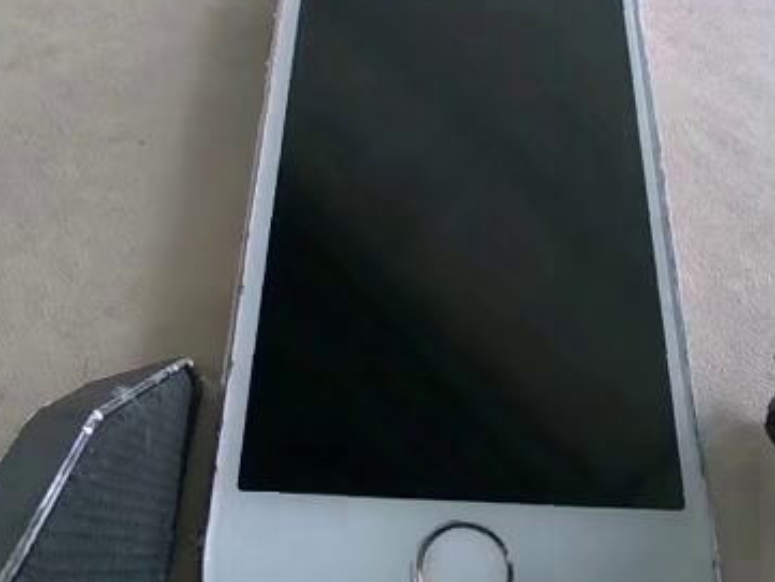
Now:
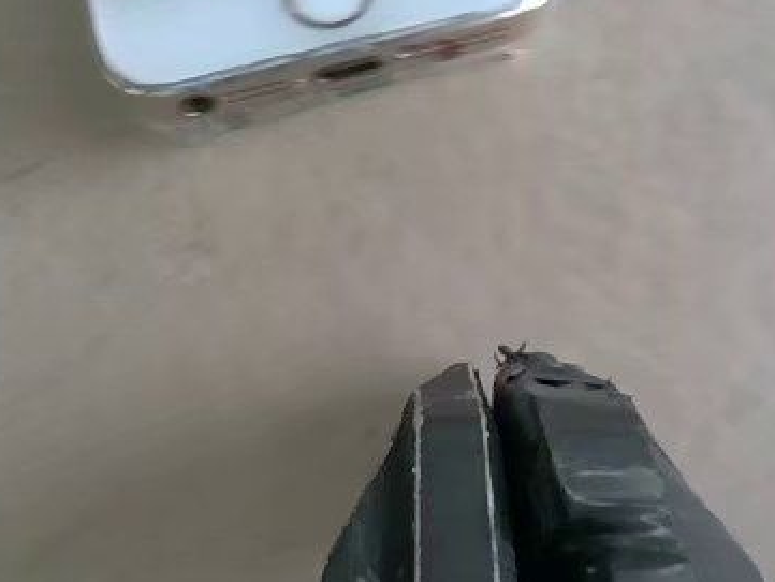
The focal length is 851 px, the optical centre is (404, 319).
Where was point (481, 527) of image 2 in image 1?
on the gripper
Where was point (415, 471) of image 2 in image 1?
on the gripper
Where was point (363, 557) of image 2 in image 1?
on the gripper
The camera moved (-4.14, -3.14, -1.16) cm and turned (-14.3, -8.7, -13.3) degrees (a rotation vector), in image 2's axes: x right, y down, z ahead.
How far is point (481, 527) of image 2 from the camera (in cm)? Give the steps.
Match in image 1: it moves with the camera, so can't triangulate
Depth ≈ 6.4 cm
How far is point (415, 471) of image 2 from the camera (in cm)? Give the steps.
Match in image 1: it moves with the camera, so can't triangulate
Depth ≈ 7.0 cm
